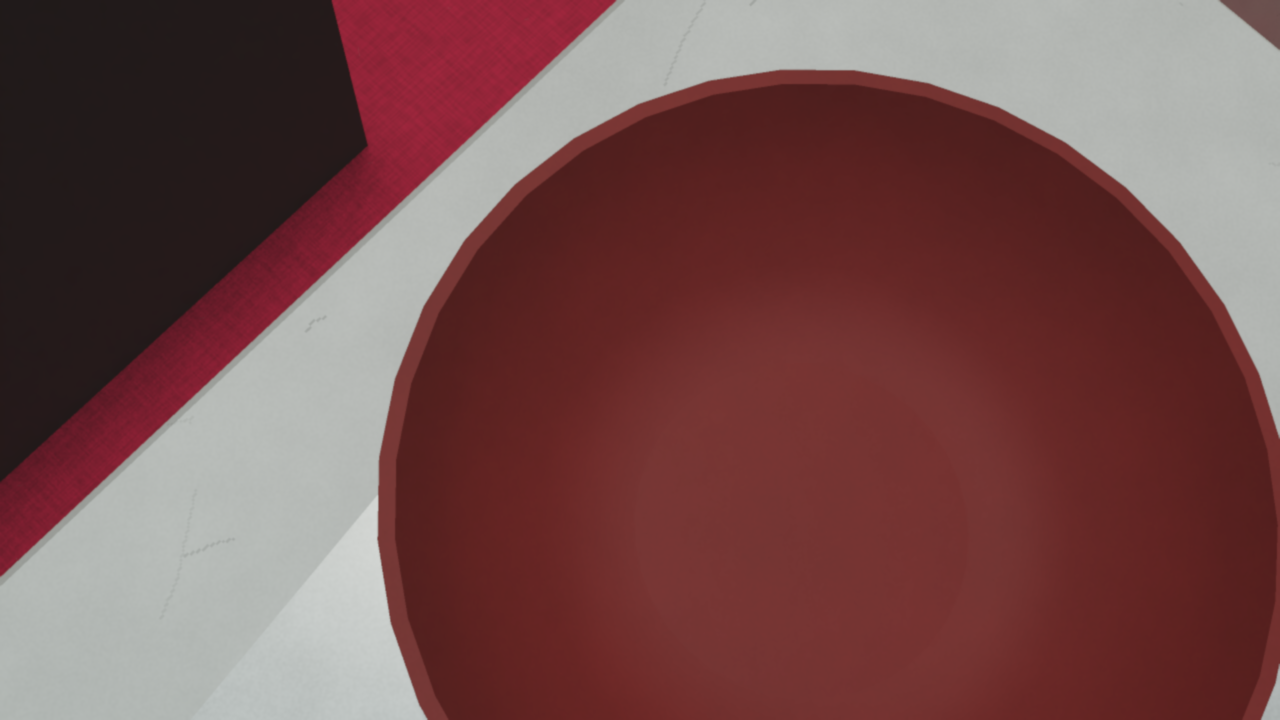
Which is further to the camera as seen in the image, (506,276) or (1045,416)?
(1045,416)

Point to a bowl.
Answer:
(828, 431)

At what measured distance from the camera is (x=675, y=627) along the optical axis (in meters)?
0.289

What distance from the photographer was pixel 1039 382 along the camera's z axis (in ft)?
0.979

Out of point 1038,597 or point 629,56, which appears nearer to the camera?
point 1038,597

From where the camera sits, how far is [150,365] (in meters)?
1.059

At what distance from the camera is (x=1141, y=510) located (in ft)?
0.936

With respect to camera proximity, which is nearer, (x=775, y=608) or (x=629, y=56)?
(x=775, y=608)

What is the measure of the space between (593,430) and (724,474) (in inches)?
1.11

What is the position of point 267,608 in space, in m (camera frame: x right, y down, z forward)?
(-0.073, 0.049, 0.288)

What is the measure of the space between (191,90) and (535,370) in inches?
24.70

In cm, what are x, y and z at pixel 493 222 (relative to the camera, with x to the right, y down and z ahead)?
(-2.7, -2.5, 26.5)

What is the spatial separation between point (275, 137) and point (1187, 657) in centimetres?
81.4

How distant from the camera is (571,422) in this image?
0.959 feet

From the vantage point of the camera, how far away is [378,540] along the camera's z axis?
0.249 meters

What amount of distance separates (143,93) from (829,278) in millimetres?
604

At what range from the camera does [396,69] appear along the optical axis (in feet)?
3.721

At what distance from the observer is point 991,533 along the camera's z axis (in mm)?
298
